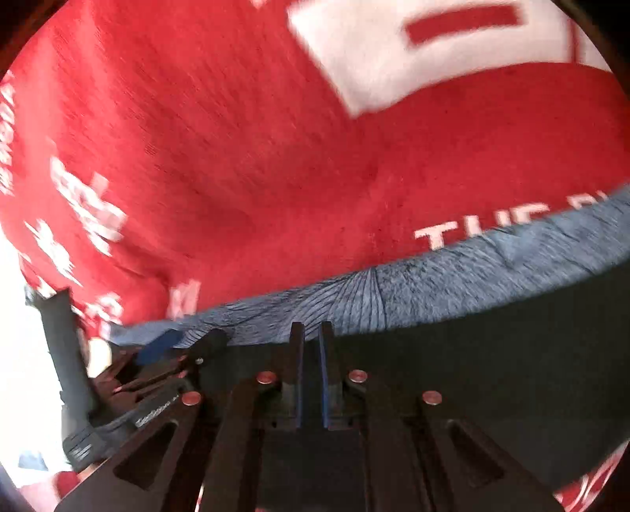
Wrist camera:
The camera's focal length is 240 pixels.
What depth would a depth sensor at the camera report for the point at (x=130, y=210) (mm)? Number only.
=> 192
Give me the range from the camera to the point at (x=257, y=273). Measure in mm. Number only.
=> 206
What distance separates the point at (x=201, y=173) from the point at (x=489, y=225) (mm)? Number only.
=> 197
